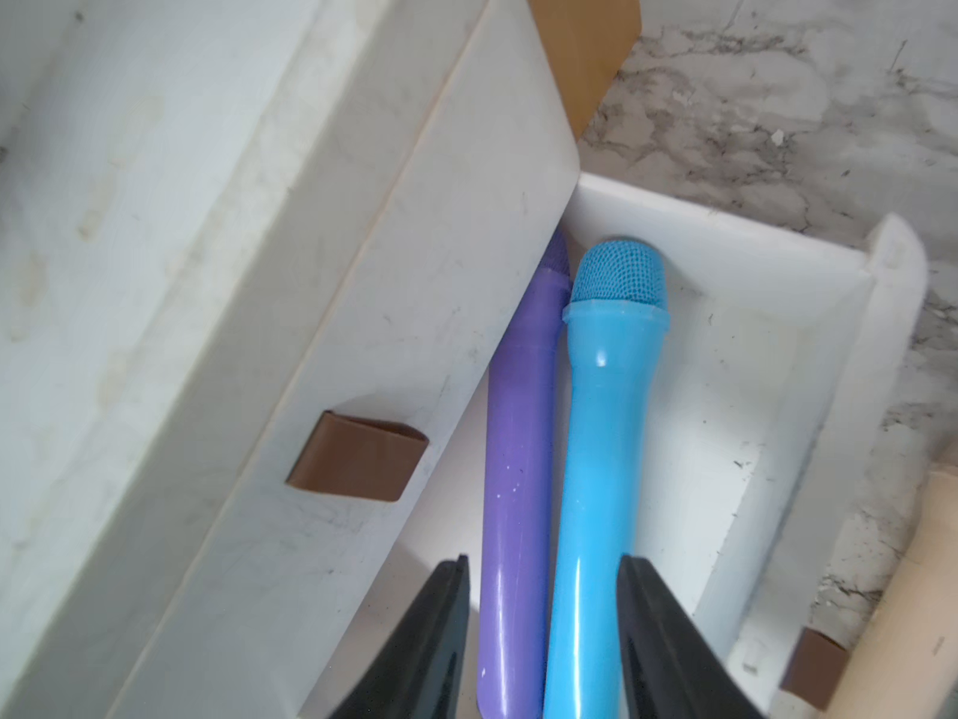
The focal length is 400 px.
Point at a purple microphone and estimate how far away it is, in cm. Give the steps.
Location: (517, 465)
Endpoints: (485, 470), (552, 475)
Size in pixels = √((552 − 485)² + (475 − 470)²) = 67 px
Real size ≈ 3.2 cm
Distance = focal length × real size / size in pixels = 400 × 3.2 / 67 = 19.1 cm
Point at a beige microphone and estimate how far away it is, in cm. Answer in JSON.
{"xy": [951, 561], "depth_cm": 19.0}
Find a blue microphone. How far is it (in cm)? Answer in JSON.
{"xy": [606, 435], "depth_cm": 17.5}
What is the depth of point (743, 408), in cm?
19.4
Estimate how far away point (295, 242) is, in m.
0.083
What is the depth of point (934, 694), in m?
0.186
